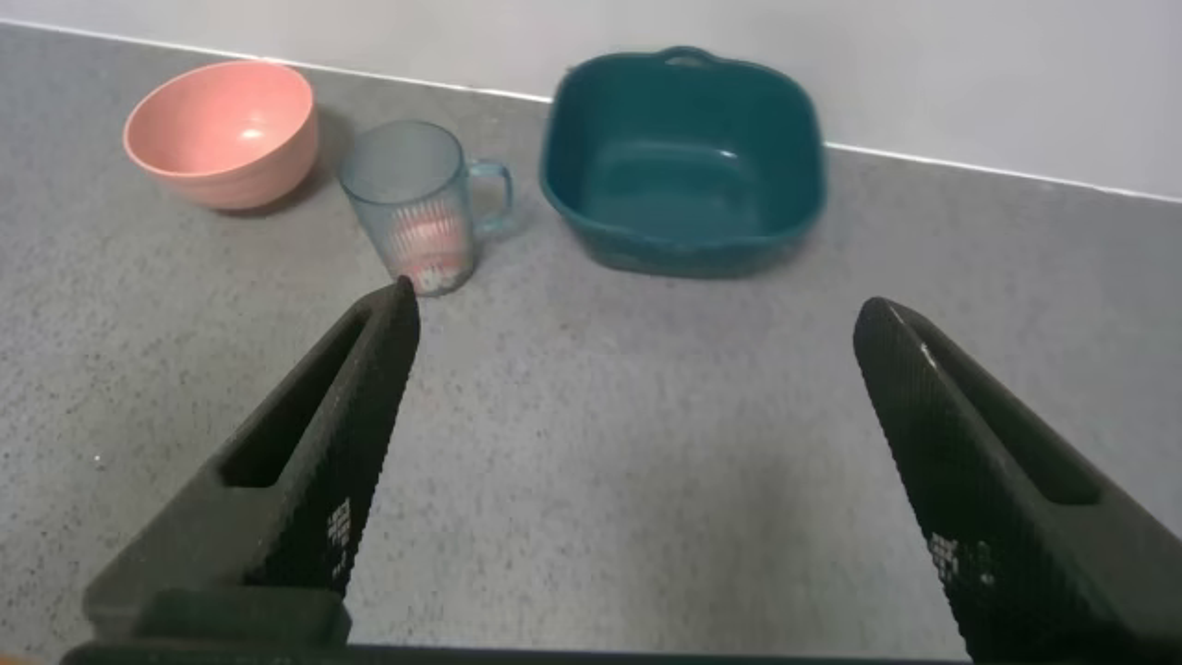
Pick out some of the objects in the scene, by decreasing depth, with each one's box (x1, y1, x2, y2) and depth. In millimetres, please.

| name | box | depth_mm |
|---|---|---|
| teal plastic basin | [539, 46, 826, 277] | 552 |
| pink bowl | [124, 61, 318, 209] | 544 |
| clear glass mug | [338, 120, 513, 296] | 431 |

